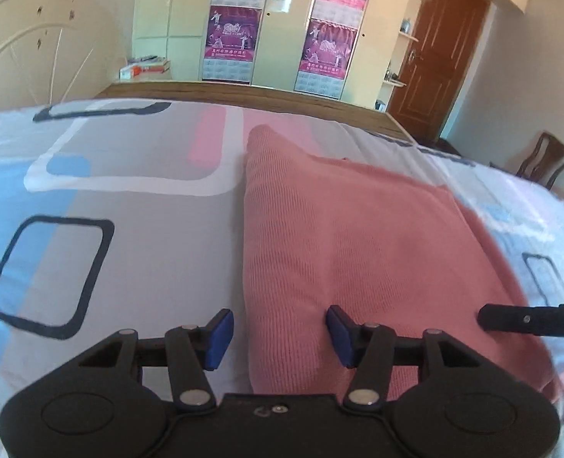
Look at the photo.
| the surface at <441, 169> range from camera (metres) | 0.397 |
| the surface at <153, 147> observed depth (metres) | 0.286 |
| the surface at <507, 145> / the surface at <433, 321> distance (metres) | 3.029 |
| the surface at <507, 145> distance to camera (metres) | 2.112 |
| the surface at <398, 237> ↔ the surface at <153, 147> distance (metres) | 0.262 |
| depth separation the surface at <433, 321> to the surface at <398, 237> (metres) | 0.047 |
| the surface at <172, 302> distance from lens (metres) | 0.160 |
